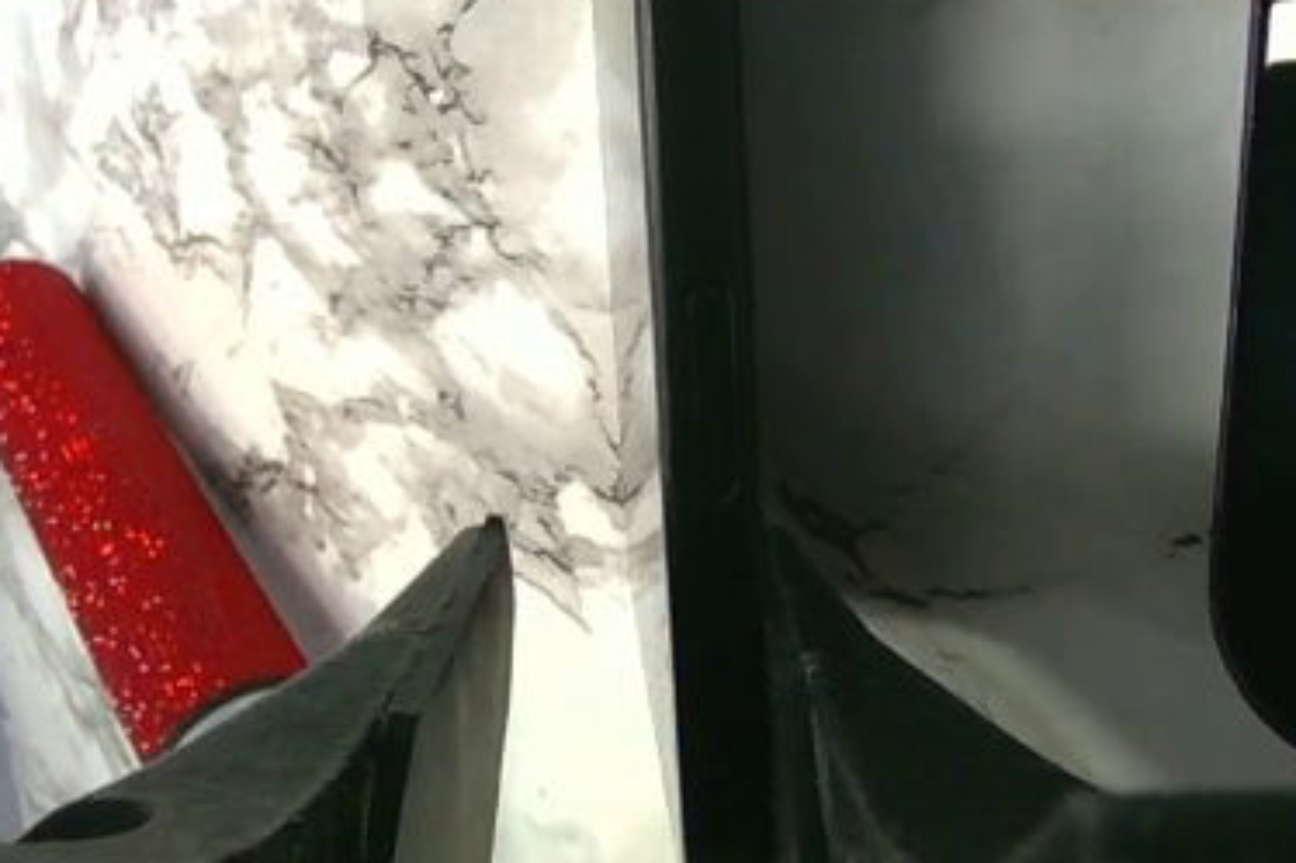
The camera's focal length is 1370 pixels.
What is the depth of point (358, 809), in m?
0.091
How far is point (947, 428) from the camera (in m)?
0.141
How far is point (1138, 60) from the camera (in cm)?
11.4
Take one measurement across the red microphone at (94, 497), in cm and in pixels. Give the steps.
Real size ≈ 3.8 cm
Endpoints: (37, 529), (176, 452)
Size in the image = √((176 - 37)² + (529 - 452)²) = 159 px
